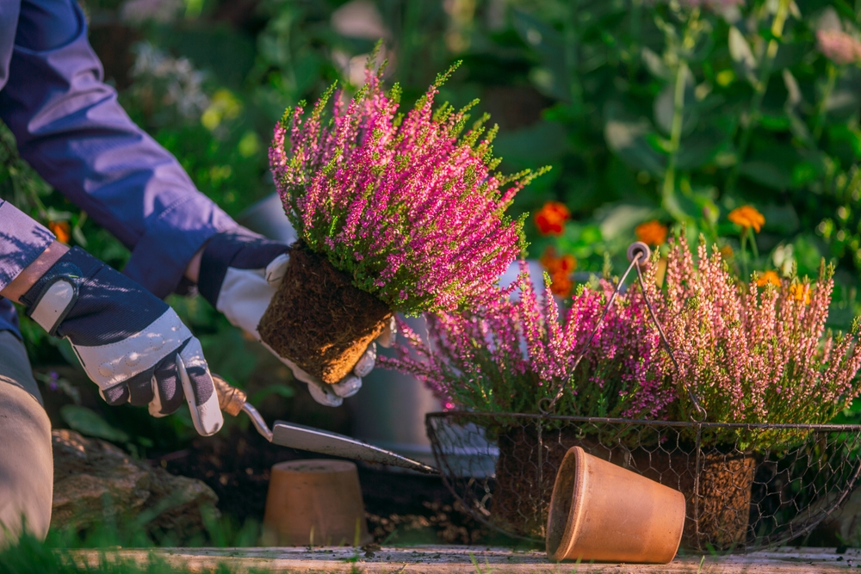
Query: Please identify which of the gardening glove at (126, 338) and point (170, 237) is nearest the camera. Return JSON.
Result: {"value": "gardening glove at (126, 338)"}
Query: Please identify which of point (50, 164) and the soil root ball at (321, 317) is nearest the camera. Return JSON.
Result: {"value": "soil root ball at (321, 317)"}
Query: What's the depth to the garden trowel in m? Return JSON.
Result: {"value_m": 1.03}
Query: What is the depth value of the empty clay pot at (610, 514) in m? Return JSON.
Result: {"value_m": 0.94}
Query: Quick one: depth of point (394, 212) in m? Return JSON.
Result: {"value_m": 0.96}
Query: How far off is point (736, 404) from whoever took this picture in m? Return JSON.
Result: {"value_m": 0.98}
